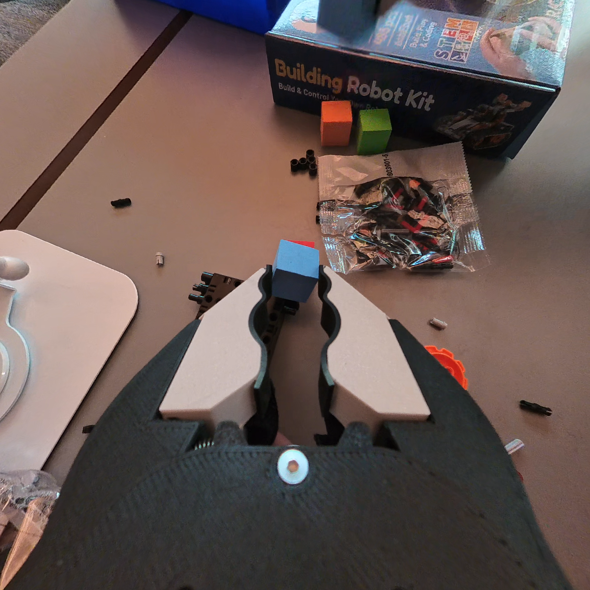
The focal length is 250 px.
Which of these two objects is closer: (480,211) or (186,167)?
(480,211)

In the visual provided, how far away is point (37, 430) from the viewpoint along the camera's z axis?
0.173 metres

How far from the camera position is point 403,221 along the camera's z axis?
8.07 inches

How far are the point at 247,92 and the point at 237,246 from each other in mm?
185

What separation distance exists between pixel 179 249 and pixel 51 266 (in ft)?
0.356

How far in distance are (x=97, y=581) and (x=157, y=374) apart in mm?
42

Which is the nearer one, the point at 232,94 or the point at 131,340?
the point at 131,340

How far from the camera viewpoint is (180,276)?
20.7 centimetres

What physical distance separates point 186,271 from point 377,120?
210mm

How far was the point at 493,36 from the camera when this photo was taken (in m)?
0.188

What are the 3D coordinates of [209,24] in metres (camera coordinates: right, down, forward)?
(-0.105, -0.331, 0.303)

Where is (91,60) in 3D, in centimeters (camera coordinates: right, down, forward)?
(-24.2, -27.9, 29.4)

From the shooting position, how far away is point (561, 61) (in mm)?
177

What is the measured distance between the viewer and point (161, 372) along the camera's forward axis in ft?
0.240

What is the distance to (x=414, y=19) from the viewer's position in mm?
199

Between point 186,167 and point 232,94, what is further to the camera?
point 232,94

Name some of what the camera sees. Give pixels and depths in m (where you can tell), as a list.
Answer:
- green block (373, 131): 0.213 m
- orange gear (448, 364)
- blue cube (295, 274): 0.137 m
- dark kit box (415, 83): 0.194 m
- red block (303, 243)
- brown table (207, 159): 0.242 m

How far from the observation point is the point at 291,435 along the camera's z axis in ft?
0.553
